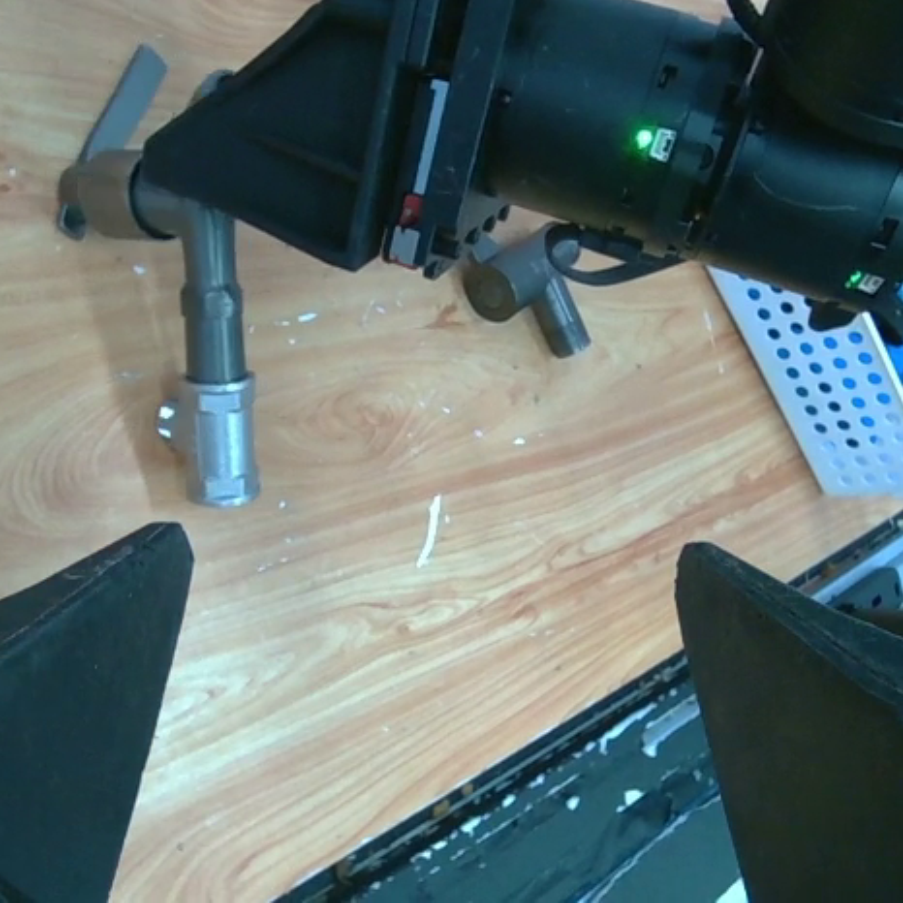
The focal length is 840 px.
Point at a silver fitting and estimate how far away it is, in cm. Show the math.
Position in the image: (204, 419)
Edge pixels: (205, 384), (210, 504)
Span in the image = sqrt((210 - 205)^2 + (504 - 384)^2) = 120 px
Actual span ≈ 4.2 cm
Depth = focal length * actual span / span in the image = 840 * 4.2 / 120 = 29.4 cm
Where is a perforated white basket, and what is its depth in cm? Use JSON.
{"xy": [882, 436], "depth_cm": 52.3}
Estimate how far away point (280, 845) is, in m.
0.310
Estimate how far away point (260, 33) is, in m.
0.351
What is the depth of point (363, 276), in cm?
36.7
